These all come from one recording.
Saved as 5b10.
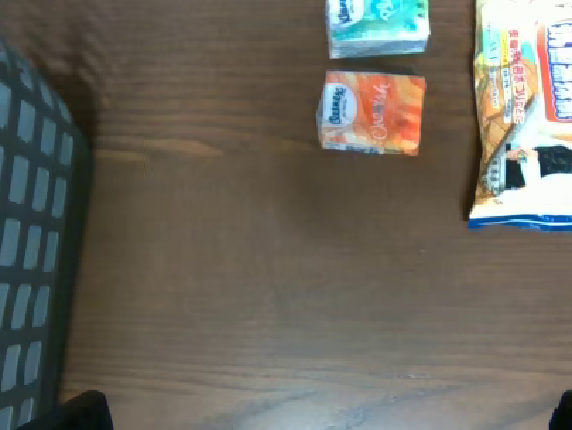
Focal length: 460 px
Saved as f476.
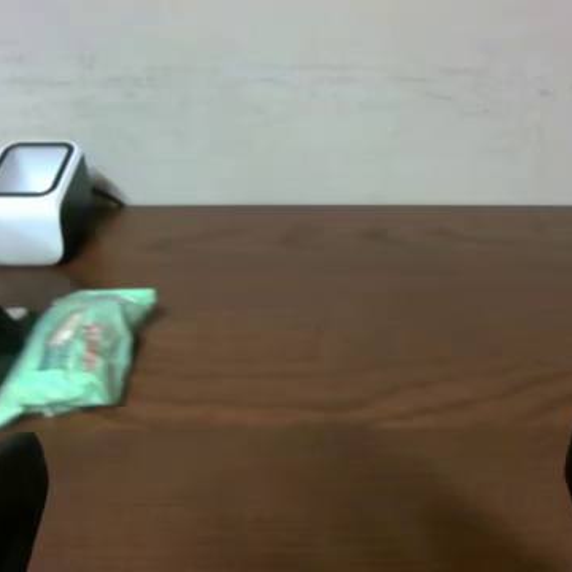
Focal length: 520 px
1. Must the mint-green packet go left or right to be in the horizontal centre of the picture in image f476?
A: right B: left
A: right
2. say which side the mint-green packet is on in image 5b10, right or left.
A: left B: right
B: right
